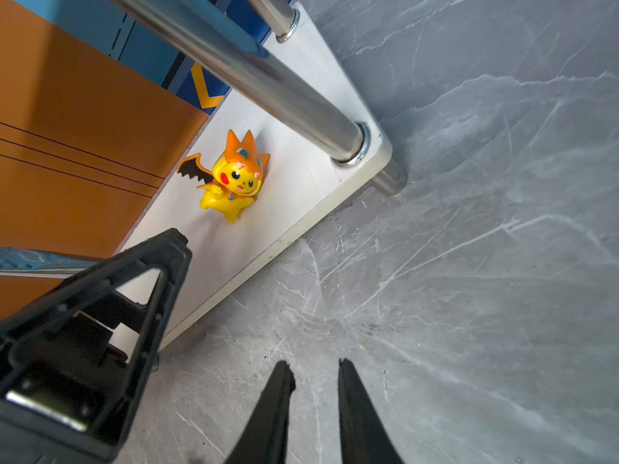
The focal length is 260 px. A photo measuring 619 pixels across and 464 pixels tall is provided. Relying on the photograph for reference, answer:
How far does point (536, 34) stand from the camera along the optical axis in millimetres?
168

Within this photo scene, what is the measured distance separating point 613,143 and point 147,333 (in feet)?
0.834

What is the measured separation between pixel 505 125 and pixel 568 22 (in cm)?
6.6

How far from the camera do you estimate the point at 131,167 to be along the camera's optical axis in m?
0.575

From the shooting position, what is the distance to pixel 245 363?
0.296 meters

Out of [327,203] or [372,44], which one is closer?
[327,203]

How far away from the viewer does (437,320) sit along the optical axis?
178 millimetres

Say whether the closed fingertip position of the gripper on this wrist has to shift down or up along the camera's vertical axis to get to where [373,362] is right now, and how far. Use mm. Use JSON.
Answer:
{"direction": "down", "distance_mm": 46}

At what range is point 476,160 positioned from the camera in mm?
179

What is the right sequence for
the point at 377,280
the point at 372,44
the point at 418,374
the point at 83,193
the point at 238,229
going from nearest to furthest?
1. the point at 418,374
2. the point at 377,280
3. the point at 238,229
4. the point at 372,44
5. the point at 83,193

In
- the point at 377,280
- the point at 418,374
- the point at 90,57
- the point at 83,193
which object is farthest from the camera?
the point at 83,193

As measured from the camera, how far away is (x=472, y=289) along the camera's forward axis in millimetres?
167

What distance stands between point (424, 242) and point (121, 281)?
0.184 metres

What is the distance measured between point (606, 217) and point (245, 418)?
328 millimetres

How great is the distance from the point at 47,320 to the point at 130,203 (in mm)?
669

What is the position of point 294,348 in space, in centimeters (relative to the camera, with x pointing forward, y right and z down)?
(25.4, -1.5, 10.5)

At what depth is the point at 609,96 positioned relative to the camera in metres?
0.140

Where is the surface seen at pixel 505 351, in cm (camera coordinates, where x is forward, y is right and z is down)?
(15.2, 11.4, 6.5)

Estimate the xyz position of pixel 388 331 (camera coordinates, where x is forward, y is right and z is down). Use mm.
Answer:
(198, 60, 70)

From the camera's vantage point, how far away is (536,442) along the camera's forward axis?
13.8cm

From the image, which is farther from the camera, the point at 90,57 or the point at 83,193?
the point at 83,193

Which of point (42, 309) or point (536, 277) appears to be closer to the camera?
point (42, 309)

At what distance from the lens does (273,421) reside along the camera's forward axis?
0.221 ft

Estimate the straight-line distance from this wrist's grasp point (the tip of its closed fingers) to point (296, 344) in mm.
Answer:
167

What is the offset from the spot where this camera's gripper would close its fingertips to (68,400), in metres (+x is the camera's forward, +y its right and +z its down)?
(0.003, -0.089, 0.011)

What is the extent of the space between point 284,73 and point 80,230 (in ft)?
2.681

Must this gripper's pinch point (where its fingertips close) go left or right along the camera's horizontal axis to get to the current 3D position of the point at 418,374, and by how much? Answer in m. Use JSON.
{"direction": "right", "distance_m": 0.074}
